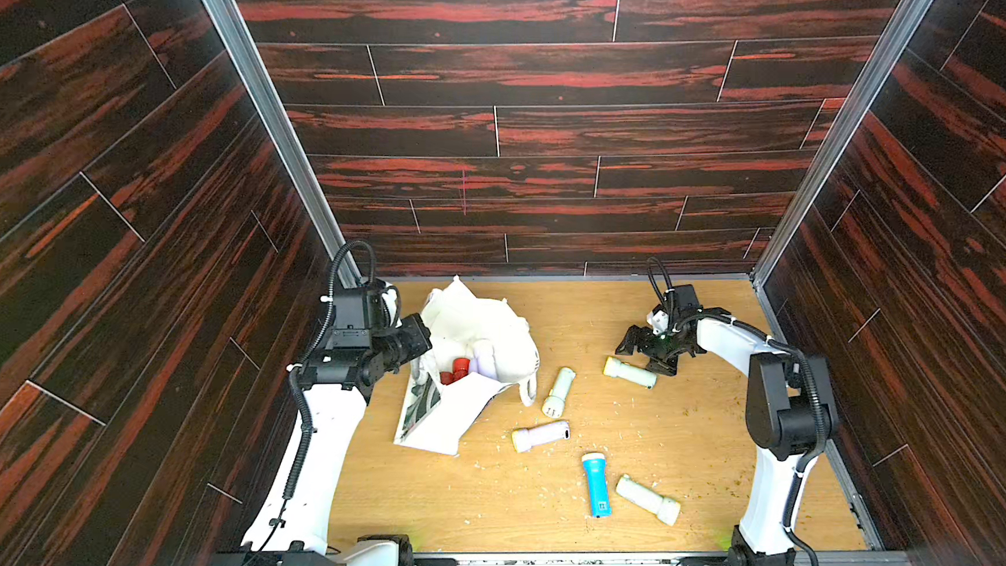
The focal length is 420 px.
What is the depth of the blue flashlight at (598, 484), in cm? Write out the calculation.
Opposite edges: (593, 453), (602, 516)
Real span ≈ 11.7 cm
Span in pixels = √((602 - 593)² + (516 - 453)²) = 64 px
Depth = focal length × real span / span in pixels = 420 × 11.7 / 64 = 76.8 cm
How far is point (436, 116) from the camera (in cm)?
88.0
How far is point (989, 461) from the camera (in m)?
0.625
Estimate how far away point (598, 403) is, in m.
0.974
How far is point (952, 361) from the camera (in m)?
0.674
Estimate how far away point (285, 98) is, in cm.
86.4
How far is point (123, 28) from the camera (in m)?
0.575
